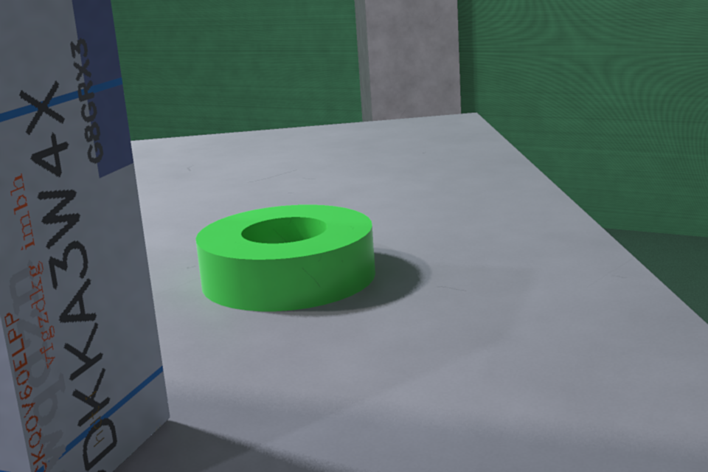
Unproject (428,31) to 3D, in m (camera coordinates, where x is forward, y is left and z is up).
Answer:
(2.652, -0.205, 0.565)

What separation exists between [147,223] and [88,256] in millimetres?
223

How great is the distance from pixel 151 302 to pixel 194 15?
3.204 metres

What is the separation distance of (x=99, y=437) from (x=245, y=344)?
0.081 meters

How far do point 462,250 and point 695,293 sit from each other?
2095 mm

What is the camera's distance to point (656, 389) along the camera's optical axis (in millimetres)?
259

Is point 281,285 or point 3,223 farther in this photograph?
point 281,285

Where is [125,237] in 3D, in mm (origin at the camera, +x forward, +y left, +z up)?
(236, 56, 0)

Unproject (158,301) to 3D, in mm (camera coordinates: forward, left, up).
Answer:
(347, 71, -24)

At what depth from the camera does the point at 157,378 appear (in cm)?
25.4

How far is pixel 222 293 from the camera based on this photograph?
33.6 cm

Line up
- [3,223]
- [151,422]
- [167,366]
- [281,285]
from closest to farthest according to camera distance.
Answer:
1. [3,223]
2. [151,422]
3. [167,366]
4. [281,285]

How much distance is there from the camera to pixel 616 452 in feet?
0.755

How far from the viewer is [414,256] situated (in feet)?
1.228

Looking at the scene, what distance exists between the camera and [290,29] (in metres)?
3.147

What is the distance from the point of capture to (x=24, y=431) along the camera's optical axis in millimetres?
204

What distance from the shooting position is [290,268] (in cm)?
32.5

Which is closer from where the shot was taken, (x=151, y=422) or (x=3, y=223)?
(x=3, y=223)

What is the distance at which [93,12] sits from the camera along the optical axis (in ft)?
0.723

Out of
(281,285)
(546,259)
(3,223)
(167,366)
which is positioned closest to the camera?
(3,223)

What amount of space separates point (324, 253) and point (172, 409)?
8.4 cm

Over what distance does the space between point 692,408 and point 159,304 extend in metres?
0.185

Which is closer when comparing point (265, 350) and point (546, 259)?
point (265, 350)
